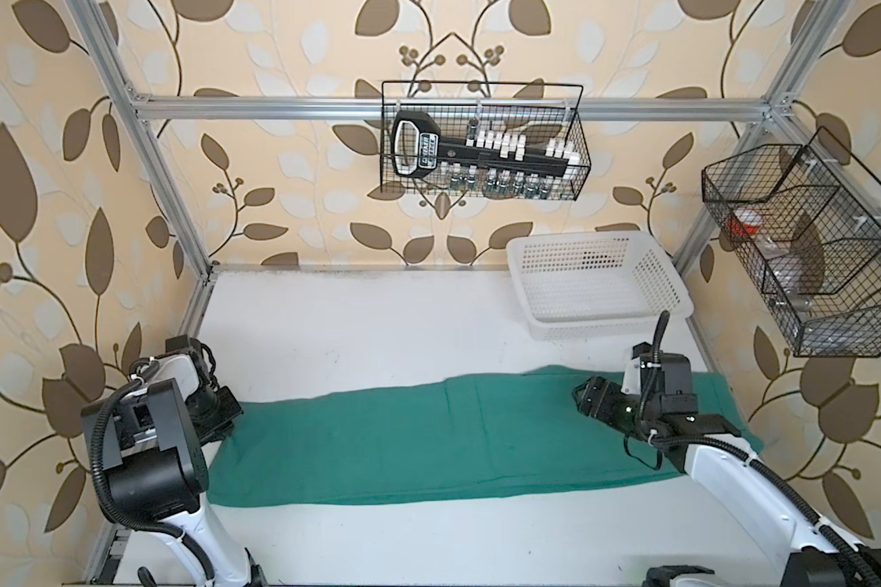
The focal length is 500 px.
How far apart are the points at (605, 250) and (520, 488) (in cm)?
60.5
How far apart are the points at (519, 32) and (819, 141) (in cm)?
53.7
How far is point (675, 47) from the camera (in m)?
0.86
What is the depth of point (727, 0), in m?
0.81
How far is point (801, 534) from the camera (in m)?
0.45
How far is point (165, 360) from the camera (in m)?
0.69
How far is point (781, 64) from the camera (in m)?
0.88
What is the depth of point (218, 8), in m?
0.83
